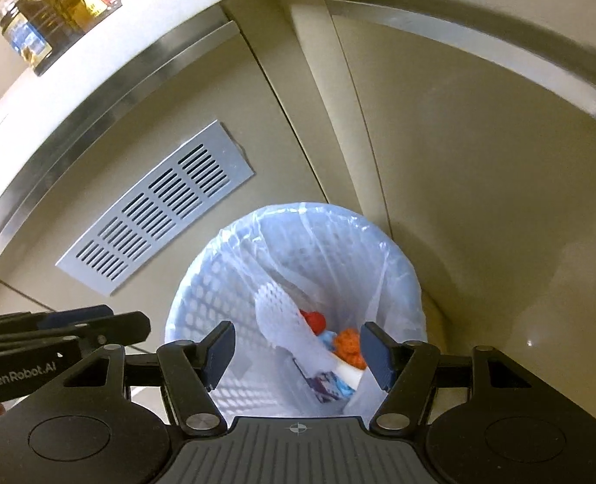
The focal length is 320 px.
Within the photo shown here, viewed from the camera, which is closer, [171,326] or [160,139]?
[160,139]

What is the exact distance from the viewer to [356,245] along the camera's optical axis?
0.309 metres

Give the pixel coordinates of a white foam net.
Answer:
[277, 319]

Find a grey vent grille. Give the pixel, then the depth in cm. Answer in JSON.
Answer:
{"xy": [155, 206], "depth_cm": 30.3}

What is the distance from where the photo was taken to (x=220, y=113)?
27.6cm

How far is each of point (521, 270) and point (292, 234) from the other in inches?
9.03

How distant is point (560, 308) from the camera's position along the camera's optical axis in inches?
6.08

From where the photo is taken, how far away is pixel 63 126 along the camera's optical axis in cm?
19.4

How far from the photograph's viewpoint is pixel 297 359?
0.387 meters

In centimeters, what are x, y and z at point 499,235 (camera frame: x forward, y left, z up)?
(19.0, -13.7, 0.5)

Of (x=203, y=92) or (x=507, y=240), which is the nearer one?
(x=507, y=240)

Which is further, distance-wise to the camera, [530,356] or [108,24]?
[530,356]

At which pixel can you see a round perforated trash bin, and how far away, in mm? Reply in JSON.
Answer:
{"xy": [199, 284], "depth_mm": 337}

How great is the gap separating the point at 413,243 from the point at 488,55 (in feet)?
0.919

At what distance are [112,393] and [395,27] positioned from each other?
0.663 feet

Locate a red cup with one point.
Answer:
(314, 321)

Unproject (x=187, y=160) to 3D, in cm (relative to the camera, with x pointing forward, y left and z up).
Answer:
(29.0, 10.5, 7.8)

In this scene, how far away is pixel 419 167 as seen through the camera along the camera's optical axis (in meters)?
0.240

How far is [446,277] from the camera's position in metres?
0.328

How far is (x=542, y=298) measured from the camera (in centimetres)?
17.1

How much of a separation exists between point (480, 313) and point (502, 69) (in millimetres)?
256
